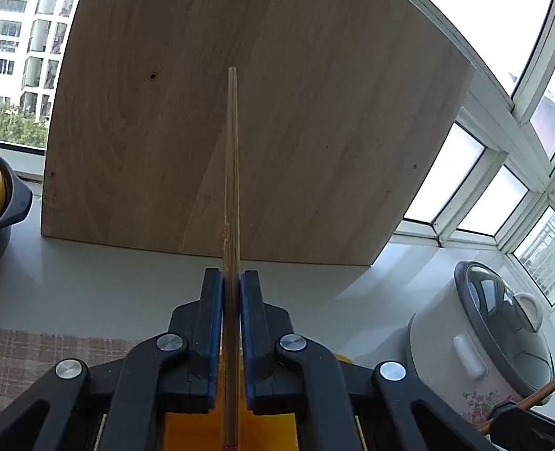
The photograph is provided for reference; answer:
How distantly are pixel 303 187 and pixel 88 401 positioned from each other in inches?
14.81

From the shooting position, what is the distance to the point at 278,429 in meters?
0.234

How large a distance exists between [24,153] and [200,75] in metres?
0.290

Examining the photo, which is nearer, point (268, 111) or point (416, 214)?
point (268, 111)

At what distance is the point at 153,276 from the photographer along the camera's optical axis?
0.351 meters

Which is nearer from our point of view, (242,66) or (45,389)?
(45,389)

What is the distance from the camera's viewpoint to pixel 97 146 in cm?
27.3

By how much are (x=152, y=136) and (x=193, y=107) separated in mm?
50

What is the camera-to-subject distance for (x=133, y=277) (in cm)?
33.4

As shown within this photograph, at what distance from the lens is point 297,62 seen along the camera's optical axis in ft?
1.011

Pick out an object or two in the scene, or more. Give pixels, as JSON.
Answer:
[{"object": "wooden board", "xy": [243, 86]}, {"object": "bamboo chopstick", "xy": [231, 160]}]

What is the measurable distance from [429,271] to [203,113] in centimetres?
66.0

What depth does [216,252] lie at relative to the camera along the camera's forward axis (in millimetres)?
421

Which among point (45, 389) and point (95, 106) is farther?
point (95, 106)

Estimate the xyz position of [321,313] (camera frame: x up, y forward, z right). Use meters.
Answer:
(-0.124, 0.442, 0.063)

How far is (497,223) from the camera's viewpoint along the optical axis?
1.225 m

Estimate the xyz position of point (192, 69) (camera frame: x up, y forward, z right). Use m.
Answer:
(0.146, 0.269, -0.076)

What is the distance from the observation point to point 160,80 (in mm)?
262
